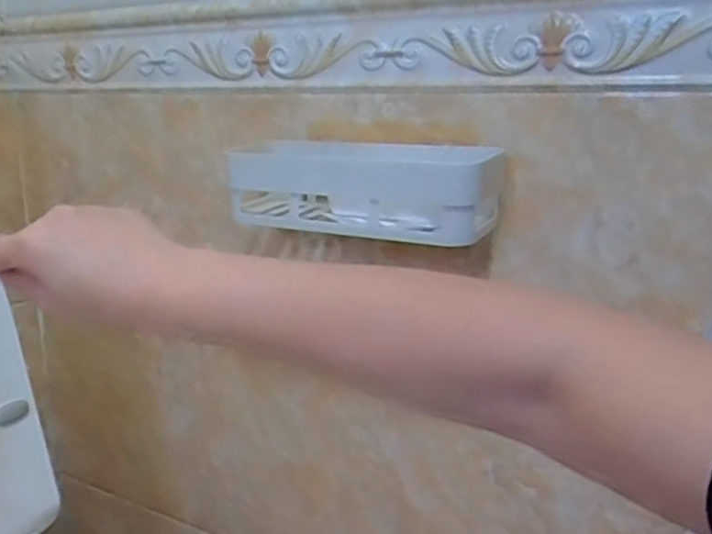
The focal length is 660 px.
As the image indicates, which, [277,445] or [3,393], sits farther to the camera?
[277,445]

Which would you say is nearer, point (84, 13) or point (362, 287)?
point (362, 287)

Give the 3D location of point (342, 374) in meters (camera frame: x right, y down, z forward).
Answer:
(-0.007, 0.059, 0.359)

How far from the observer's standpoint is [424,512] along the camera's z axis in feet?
2.376

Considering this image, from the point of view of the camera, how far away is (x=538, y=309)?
31.4cm

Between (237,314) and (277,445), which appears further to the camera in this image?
(277,445)

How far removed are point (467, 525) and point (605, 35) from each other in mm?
503

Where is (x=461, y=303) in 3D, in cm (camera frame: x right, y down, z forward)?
(5.1, 1.8, 32.5)

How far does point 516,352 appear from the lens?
12.36 inches

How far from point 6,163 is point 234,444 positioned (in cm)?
46.3

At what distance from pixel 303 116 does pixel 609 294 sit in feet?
1.074

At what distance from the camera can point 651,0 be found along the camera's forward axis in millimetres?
516

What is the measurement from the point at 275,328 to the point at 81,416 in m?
0.698

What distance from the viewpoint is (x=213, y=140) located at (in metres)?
0.698

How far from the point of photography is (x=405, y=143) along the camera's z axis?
0.619 meters

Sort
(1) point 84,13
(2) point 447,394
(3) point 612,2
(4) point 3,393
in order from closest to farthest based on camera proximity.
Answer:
(2) point 447,394 → (3) point 612,2 → (4) point 3,393 → (1) point 84,13

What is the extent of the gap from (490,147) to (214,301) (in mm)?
333

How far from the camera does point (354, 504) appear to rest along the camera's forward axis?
75.9 cm

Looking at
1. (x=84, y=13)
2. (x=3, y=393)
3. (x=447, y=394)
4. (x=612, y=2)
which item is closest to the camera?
(x=447, y=394)

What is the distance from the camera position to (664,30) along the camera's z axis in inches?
22.89

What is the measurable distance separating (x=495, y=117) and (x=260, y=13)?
0.775 ft

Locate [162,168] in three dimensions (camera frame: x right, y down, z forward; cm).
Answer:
(-21.7, -11.1, 72.9)

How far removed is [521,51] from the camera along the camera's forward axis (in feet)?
1.775
